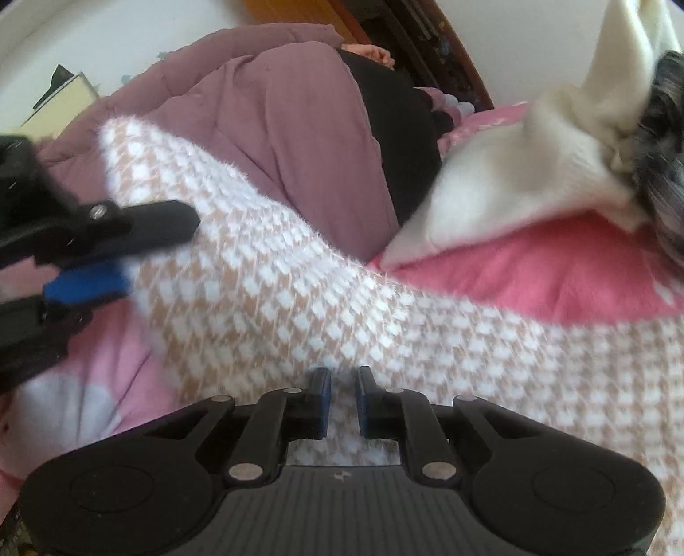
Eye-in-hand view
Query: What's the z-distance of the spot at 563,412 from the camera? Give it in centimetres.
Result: 11 centimetres
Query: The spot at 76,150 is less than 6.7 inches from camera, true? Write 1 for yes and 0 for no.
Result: 0
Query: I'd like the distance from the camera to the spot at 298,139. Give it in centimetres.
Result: 28 centimetres
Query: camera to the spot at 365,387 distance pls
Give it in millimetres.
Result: 104 millimetres
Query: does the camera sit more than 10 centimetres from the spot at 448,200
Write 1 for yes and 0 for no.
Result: 1
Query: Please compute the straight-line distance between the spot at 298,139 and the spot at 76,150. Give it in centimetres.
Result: 31 centimetres
